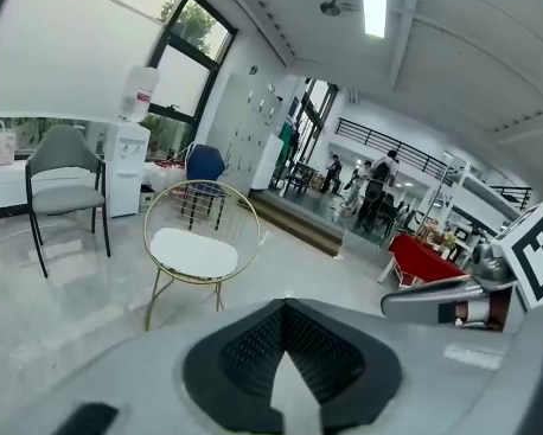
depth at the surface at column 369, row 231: 350.7 cm.
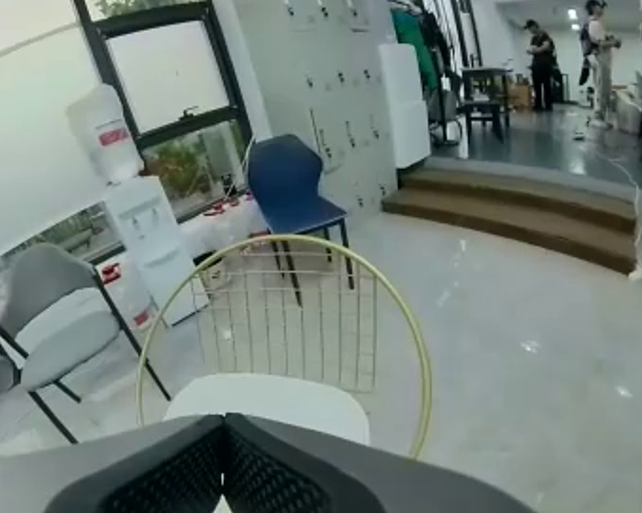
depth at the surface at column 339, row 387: 106.5 cm.
